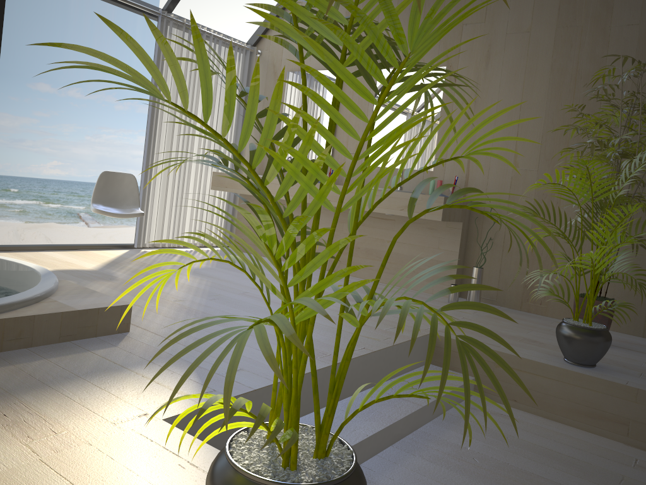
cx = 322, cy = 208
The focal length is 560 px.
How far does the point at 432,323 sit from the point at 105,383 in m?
1.43

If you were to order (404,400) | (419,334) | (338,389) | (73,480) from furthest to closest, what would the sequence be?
(419,334) > (404,400) > (73,480) > (338,389)

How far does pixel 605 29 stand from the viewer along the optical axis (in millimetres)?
3896

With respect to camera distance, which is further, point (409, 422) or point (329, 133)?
point (409, 422)

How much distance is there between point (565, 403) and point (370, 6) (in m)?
2.49

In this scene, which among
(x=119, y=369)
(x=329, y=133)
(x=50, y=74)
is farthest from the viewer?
(x=50, y=74)

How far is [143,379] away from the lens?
6.31ft

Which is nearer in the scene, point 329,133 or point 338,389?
point 329,133

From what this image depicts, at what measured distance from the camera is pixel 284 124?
18.2 feet

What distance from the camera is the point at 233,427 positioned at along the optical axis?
97 centimetres

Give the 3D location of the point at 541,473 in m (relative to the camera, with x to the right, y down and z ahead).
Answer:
(0.84, 1.02, 2.15)

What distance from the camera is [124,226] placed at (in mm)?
15055

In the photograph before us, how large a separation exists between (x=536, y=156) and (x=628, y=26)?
1.05 metres

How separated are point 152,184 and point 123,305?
8.83ft

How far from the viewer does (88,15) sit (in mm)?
14064

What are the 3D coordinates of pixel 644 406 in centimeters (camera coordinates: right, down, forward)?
(144, 88, 250)

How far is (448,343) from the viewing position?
30.4 inches

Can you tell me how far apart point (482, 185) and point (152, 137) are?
2813 millimetres

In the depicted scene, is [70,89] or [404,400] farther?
[70,89]

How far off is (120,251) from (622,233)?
3.80 metres

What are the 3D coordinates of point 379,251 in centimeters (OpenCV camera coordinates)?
(48, 36, 473)

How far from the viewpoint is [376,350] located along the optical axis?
2.63 meters

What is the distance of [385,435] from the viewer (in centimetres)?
219
